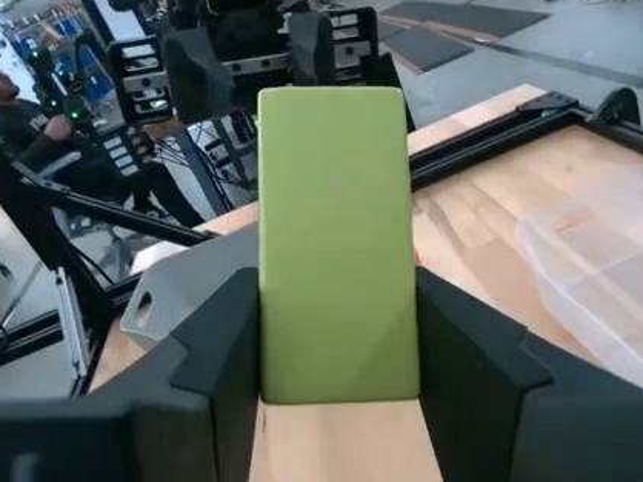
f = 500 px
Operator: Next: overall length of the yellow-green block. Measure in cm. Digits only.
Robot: 5.7
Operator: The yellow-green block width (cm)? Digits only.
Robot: 2.8
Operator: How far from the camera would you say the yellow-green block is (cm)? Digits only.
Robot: 9.3
